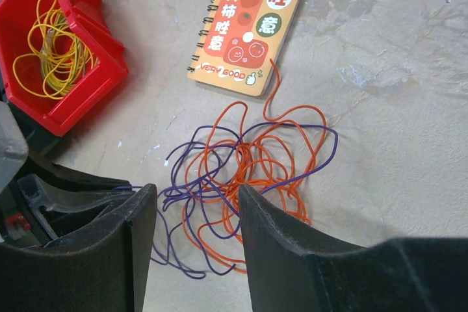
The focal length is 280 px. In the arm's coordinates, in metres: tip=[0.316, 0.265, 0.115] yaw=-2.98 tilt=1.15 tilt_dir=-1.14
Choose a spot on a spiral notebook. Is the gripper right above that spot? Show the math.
Spiral notebook: pixel (244, 34)
Where the gripper would land: (260, 198)
Gap right in the picture ≈ -0.003 m
Gap up in the picture ≈ 0.143 m
Picture right, in the arm's axes = (cos(yaw), sin(yaw)) = (cos(-2.98), sin(-2.98)) = (-0.987, -0.161)
Picture up, in the arm's axes = (-sin(yaw), cos(yaw)) = (0.161, -0.987)
Move = gap right * picture right + gap up * picture up = -0.003 * (-0.987, -0.161) + 0.143 * (0.161, -0.987) = (0.026, -0.141) m
Target = tip + move = (0.316, 0.265) + (0.026, -0.141) = (0.342, 0.124) m
Distance to move = sqrt(0.026^2 + (-0.141)^2) = 0.143 m
Lined up (within 0.02 m)? 0.143 >= 0.02, so no
